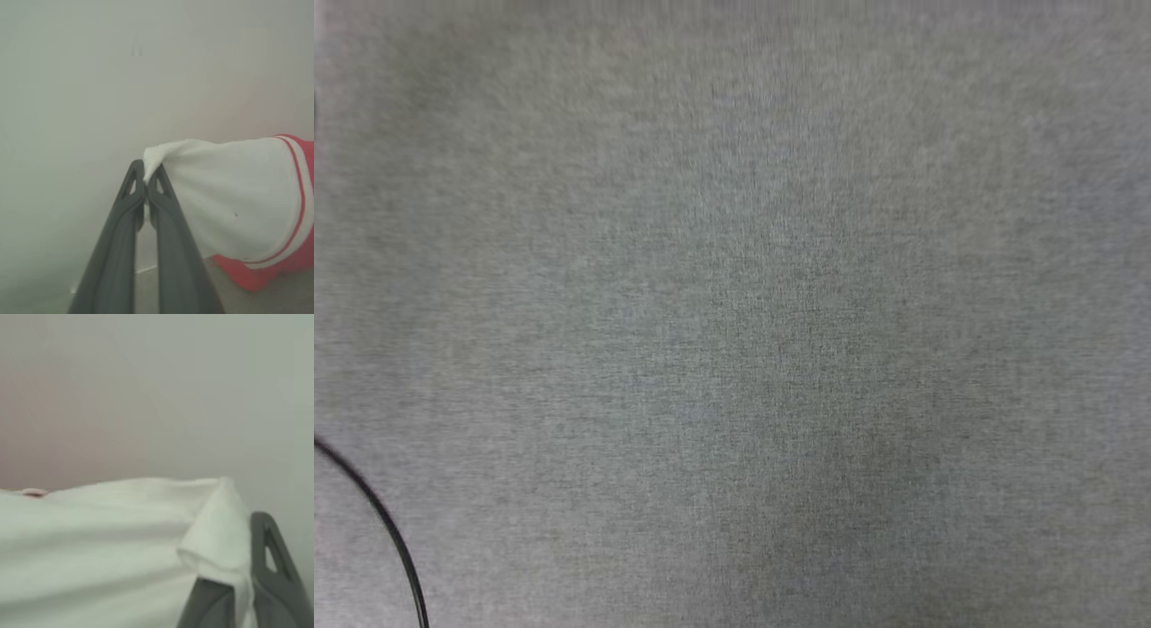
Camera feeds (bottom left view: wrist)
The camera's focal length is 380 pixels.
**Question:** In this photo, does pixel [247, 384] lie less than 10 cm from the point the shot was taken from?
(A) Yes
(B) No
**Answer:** B

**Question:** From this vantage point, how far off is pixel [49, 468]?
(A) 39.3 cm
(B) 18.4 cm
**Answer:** A

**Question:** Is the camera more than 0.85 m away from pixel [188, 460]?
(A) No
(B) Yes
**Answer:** A

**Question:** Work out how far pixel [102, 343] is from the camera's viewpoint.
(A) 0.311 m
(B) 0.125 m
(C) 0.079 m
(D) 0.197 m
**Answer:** A

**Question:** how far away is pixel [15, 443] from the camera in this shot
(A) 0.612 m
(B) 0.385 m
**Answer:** B

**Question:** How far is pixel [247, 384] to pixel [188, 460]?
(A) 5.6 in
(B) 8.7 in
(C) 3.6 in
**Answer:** C

